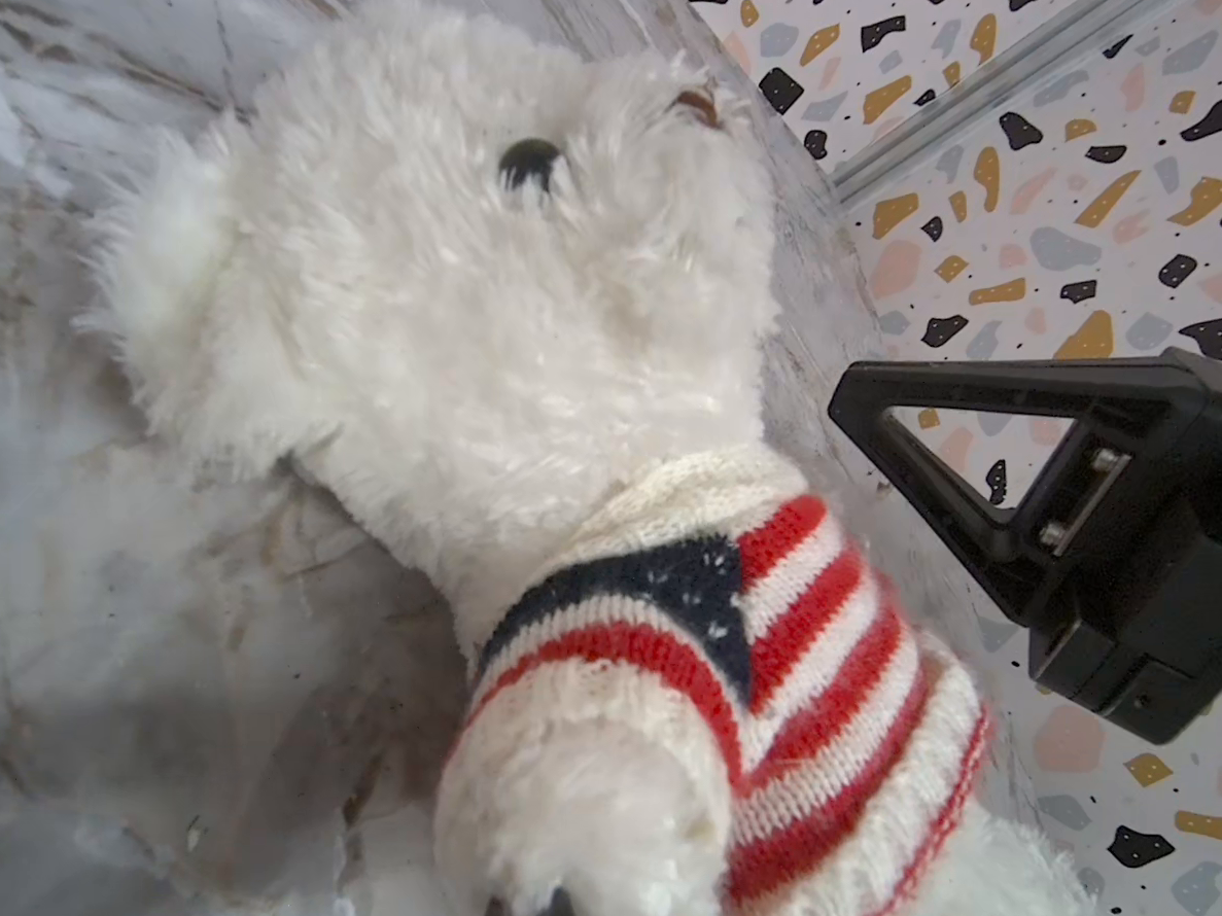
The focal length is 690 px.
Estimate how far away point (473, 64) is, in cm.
13.6
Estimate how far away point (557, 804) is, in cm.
8.9
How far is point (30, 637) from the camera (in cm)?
11.9
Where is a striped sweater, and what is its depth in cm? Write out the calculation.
Location: (713, 593)
Edge pixels: (546, 571), (915, 884)
Apparent size = sqrt((915 - 546)^2 + (884 - 571)^2) = 484 px
True size: about 8.0 cm
Depth = focal length * true size / apparent size = 690 * 8.0 / 484 = 11.4 cm
